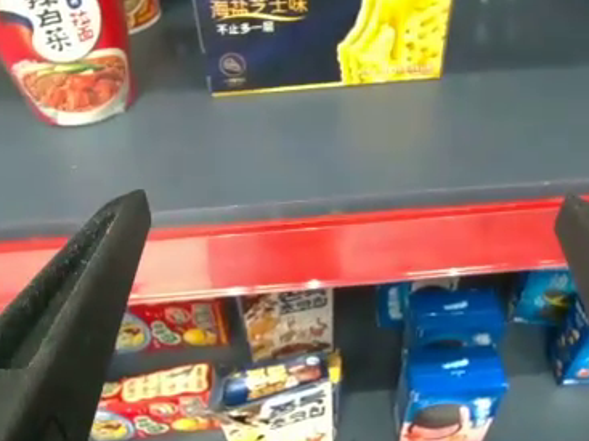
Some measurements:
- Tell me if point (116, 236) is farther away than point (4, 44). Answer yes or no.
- No
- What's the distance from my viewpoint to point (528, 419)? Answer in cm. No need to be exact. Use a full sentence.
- Measured from the camera, point (528, 419) is 61 centimetres away.
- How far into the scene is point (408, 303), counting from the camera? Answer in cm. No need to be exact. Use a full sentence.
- Point (408, 303) sits 58 centimetres from the camera.
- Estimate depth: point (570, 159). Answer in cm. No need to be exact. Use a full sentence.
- Point (570, 159) lies at roughly 30 centimetres from the camera.
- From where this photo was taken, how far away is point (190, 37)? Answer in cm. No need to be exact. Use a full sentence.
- From the viewpoint of this photo, point (190, 37) is 42 centimetres away.
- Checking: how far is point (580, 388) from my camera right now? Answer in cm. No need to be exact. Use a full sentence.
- The image puts point (580, 388) at a depth of 63 centimetres.
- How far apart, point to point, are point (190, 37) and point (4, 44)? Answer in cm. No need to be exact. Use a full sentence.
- The segment joining point (190, 37) and point (4, 44) has a length of 15 centimetres.
